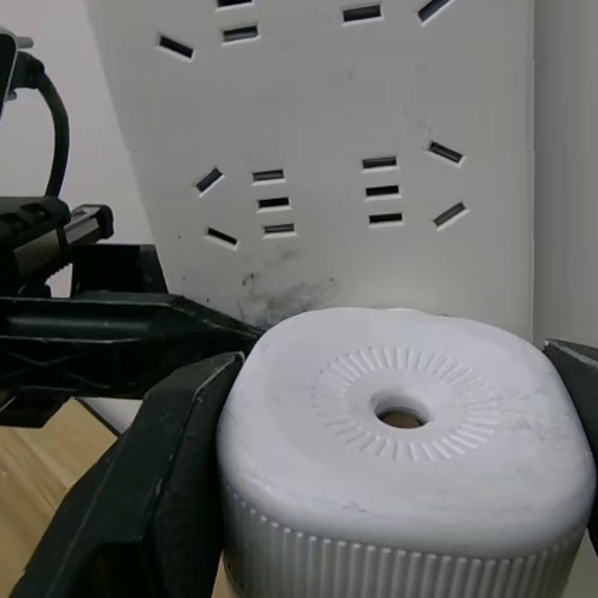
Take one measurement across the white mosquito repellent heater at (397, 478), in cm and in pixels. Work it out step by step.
Actual size ≈ 5.1 cm
Opposite edges: (221, 478), (595, 478)
Apparent size = 595 - 221 = 374 px
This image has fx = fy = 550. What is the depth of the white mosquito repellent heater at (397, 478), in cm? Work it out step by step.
Distance = focal length · actual size / apparent size = 550 · 5.1 / 374 = 7.5 cm
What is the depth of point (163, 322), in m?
0.119
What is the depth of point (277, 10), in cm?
9.4
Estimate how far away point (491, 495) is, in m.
0.071
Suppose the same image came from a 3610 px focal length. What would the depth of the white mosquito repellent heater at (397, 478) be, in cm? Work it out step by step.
Distance = focal length · actual size / apparent size = 3610 · 5.1 / 374 = 49.2 cm
